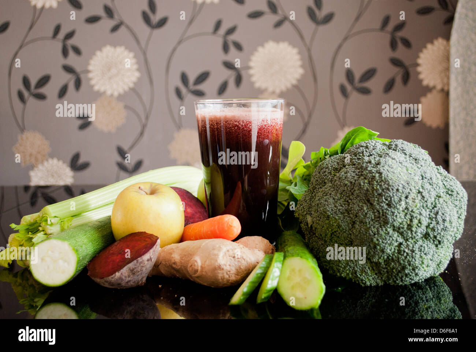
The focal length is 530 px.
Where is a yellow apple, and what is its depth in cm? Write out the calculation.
Position in the image: (149, 212)
Endpoints: (112, 207), (183, 218)
Apparent size = √((183 − 112)² + (218 − 207)²) = 72 px
True size ≈ 7.2 cm
Depth = focal length × true size / apparent size = 530 × 7.2 / 72 = 53.0 cm
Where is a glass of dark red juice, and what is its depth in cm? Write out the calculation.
Position in the image: (242, 160)
Endpoints: (234, 100), (252, 234)
Apparent size = √((252 − 234)² + (234 − 100)²) = 135 px
True size ≈ 14.4 cm
Depth = focal length × true size / apparent size = 530 × 14.4 / 135 = 56.5 cm
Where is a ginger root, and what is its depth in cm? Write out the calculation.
Position in the image: (208, 262)
Endpoints: (155, 262), (259, 261)
Apparent size = √((259 − 155)² + (262 − 261)²) = 104 px
True size ≈ 9.1 cm
Depth = focal length × true size / apparent size = 530 × 9.1 / 104 = 46.4 cm
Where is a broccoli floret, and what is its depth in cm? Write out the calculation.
Position in the image: (384, 212)
Endpoints: (298, 203), (463, 223)
Apparent size = √((463 − 298)² + (223 − 203)²) = 166 px
True size ≈ 14.8 cm
Depth = focal length × true size / apparent size = 530 × 14.8 / 166 = 47.3 cm
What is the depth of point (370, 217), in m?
0.467
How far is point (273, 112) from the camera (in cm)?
55.9
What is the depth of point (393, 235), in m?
0.460
